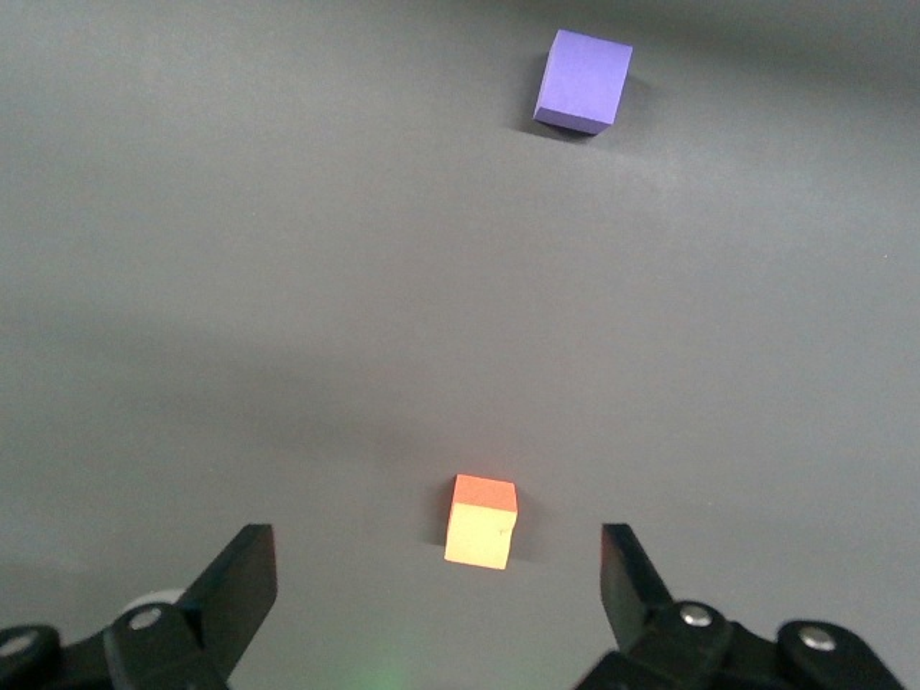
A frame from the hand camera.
### What camera-frame translation would place the orange block at x=482, y=521 exactly where the purple block at x=584, y=81 is (left/right, up/down, forward/back)?
right: 80 mm / up: 378 mm / back: 72 mm

### Would the robot find the orange block at x=482, y=521 narrow enough for its fingers, which open to 90 mm?
yes

### Does the purple block at x=584, y=81 measure wider than 34 mm?
yes

